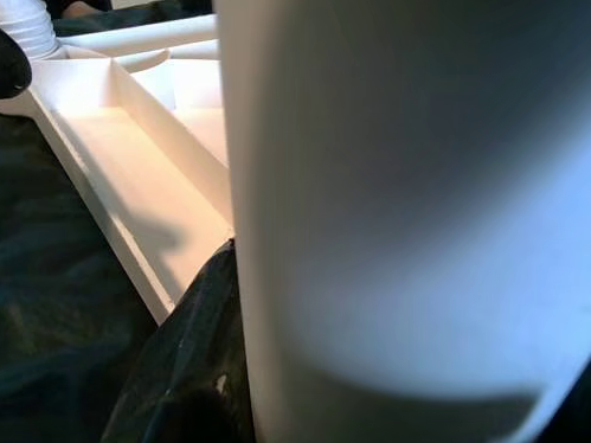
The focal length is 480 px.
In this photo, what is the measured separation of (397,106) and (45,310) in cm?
17.8

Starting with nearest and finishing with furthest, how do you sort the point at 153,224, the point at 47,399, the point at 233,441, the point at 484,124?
1. the point at 484,124
2. the point at 233,441
3. the point at 47,399
4. the point at 153,224

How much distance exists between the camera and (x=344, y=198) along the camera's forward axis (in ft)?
0.158

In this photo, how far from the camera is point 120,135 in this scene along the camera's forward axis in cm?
27.2

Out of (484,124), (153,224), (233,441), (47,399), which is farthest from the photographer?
(153,224)

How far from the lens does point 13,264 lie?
20.2cm

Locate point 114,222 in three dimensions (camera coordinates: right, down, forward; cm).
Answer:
(-7.2, 0.0, 19.5)

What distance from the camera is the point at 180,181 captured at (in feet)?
0.792

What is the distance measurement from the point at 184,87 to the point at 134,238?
0.127 m

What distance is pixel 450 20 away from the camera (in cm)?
3.8

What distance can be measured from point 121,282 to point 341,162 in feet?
0.554

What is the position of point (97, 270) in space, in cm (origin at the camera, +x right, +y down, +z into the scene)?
(-8.0, 2.0, 20.0)

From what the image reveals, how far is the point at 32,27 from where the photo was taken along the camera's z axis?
0.938 feet

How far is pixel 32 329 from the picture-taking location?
6.91 inches

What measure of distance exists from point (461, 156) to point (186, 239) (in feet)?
0.569

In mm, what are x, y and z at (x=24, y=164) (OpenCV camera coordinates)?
(-144, -31, 263)

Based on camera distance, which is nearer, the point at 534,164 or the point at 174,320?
the point at 534,164

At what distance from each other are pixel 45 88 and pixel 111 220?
0.446 ft

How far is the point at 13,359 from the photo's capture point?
0.166 meters

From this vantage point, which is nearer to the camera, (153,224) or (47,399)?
(47,399)

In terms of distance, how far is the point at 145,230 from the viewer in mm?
209

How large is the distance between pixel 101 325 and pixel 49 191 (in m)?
0.099

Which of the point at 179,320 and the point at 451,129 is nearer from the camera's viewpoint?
the point at 451,129
